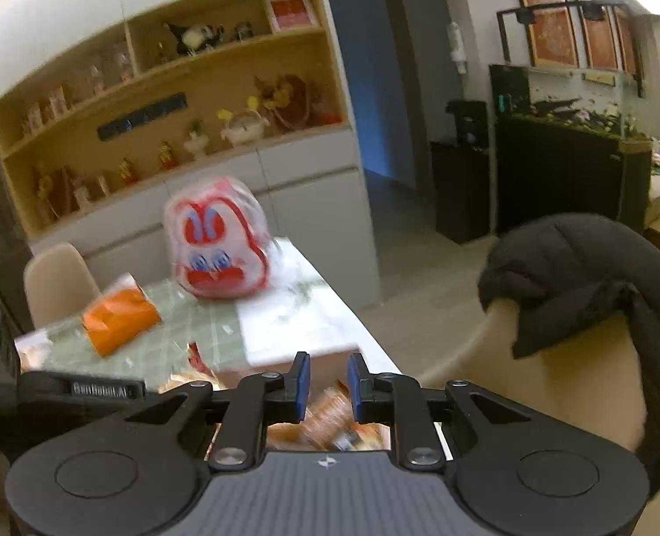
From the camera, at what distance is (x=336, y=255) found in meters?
1.588

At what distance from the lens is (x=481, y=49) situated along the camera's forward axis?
159.8 cm

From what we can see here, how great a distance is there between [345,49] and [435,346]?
9.181 ft

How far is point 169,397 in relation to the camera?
0.253 ft

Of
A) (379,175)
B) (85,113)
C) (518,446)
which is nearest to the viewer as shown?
(518,446)

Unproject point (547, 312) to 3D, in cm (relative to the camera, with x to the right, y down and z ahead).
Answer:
(33.5, 6.5, 42.0)

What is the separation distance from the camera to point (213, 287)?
1.931 ft

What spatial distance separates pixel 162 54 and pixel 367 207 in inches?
49.51

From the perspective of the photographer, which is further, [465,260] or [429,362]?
[465,260]

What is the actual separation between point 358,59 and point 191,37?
2.112 meters

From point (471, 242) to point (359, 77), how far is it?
1968 mm

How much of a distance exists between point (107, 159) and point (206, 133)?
53.8cm

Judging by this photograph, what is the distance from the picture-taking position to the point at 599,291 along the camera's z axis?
1.119 feet

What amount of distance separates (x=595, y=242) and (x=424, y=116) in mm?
2771

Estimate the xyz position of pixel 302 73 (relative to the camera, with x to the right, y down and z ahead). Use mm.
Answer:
(-133, -978, 1426)

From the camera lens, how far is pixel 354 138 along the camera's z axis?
1.386m

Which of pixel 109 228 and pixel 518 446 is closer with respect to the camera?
pixel 518 446

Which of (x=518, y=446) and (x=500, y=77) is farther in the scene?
(x=500, y=77)

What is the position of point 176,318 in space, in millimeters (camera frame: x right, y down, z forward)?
(-302, 97, 589)

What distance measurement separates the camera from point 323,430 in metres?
0.287

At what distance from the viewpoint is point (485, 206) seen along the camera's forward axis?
2.134 meters

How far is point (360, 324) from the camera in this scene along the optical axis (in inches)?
18.30

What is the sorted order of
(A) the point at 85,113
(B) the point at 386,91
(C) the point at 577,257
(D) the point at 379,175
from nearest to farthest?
1. (C) the point at 577,257
2. (A) the point at 85,113
3. (B) the point at 386,91
4. (D) the point at 379,175
